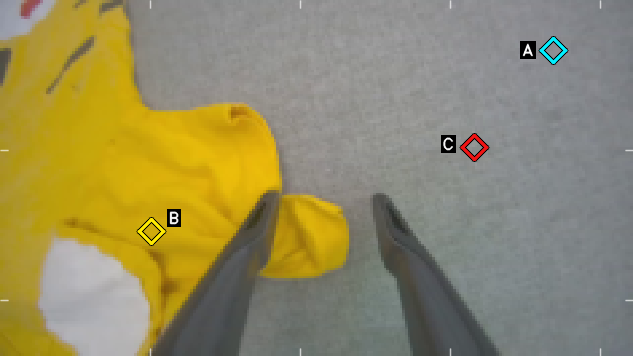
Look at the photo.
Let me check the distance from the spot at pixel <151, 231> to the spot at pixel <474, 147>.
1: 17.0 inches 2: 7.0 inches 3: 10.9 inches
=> 2
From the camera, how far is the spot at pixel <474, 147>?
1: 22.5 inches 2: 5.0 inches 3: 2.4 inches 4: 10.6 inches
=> 2
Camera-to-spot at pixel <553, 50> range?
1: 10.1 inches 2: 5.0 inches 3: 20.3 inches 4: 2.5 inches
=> 2
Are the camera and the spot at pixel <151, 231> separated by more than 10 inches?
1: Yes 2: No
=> 2
